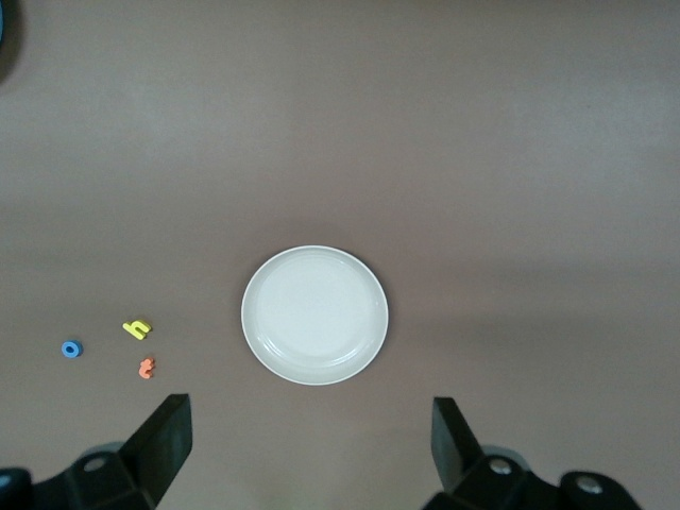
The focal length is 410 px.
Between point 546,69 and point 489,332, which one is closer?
point 546,69

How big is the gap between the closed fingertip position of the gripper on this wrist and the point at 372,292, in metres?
0.400

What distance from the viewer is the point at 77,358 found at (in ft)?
1.986

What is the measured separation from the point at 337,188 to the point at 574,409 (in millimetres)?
471

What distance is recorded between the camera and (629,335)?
574 millimetres

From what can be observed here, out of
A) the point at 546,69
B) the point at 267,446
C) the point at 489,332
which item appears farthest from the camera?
the point at 267,446

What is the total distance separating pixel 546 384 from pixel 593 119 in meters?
0.368

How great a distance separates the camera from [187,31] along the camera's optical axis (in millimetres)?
512

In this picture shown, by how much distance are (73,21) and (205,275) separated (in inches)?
14.17

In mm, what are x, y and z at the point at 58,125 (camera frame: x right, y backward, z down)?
(-376, -539, -173)

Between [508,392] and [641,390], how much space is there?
191mm

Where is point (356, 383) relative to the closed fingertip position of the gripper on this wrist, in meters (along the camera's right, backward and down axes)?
(0.031, -0.436, 0.125)

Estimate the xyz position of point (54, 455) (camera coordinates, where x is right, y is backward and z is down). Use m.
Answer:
(-0.452, -0.639, 0.312)

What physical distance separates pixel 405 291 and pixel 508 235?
0.517ft

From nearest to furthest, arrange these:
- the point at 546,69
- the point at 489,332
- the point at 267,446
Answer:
the point at 546,69 < the point at 489,332 < the point at 267,446

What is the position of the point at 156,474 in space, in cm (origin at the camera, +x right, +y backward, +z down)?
(-5.5, -12.1, 6.5)

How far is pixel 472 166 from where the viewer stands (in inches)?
21.08

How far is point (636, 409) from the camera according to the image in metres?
0.595

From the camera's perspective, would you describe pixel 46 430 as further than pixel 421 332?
Yes

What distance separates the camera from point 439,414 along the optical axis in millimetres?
136

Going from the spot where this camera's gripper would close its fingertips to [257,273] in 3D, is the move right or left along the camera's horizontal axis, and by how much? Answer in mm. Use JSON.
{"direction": "left", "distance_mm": 102}

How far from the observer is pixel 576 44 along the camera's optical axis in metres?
0.504

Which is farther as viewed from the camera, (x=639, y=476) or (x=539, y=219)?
(x=639, y=476)

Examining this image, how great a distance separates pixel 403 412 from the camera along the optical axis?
1.991 feet

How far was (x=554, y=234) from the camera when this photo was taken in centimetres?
55.0

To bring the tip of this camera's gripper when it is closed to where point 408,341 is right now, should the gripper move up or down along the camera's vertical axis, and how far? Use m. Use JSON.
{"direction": "down", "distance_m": 0.061}

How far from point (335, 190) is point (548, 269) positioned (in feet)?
1.017
